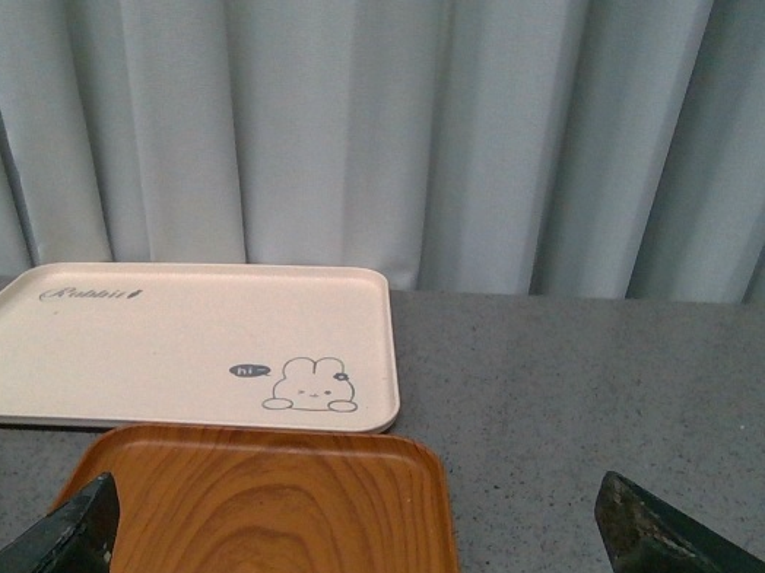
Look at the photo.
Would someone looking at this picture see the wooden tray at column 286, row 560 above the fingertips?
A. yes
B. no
B.
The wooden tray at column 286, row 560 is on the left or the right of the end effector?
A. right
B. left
B.
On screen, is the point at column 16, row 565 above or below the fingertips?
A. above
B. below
B.
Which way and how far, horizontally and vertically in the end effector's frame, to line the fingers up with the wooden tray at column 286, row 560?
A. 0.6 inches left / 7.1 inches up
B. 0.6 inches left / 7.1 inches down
B.
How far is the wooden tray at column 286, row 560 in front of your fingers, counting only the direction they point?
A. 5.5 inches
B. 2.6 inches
A.
